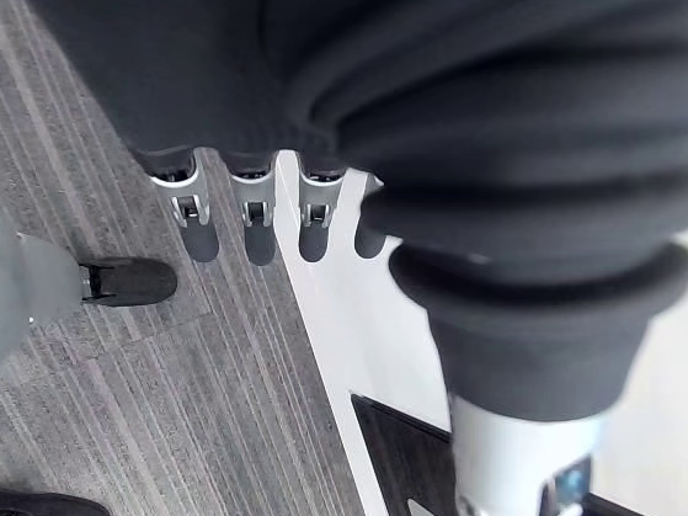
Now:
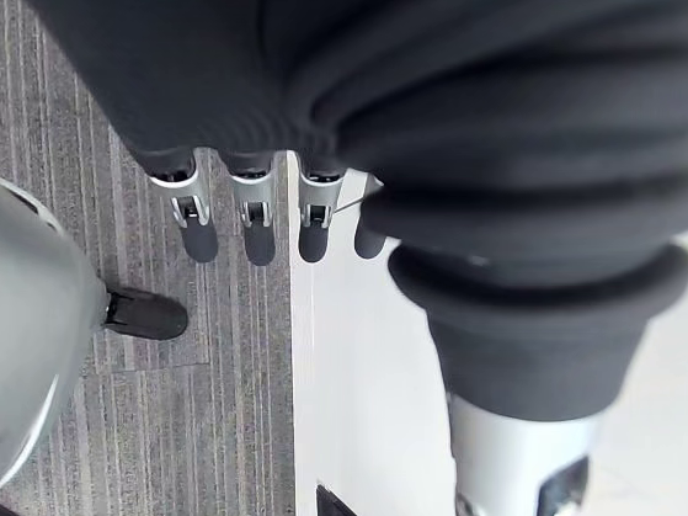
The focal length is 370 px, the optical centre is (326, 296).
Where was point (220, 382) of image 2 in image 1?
[230, 328]
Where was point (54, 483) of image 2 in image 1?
[106, 461]
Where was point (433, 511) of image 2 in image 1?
hidden
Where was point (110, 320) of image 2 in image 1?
[97, 295]
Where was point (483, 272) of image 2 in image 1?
on the gripper
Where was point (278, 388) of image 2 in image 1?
[287, 318]
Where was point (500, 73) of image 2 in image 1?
on the gripper
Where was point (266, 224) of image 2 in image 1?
on the gripper
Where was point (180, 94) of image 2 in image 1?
on the gripper
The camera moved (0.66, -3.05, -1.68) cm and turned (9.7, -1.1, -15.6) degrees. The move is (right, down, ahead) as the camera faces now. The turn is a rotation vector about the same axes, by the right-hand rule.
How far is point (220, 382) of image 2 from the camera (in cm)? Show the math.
In image 1: (230, 328)
Lens distortion: small
Without the rotation = (230, 328) rotated by (-9.7, 1.1, 15.6) degrees = (222, 365)
Parallax in y = 365 - 382 = -17 px
Pixels from centre = 365 - 296 = 69 px
Depth = (focal length * move down - pixels from centre * move ahead) / parallax = (370 * (-3.05) - 69 * (-1.68)) / (-17) = (-1128.5 - (-115.92)) / (-17) = -1012.58 / (-17) = 59.6 cm
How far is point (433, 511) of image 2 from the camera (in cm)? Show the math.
In image 1: hidden, so can't triangulate
Depth ~ 31.2 cm
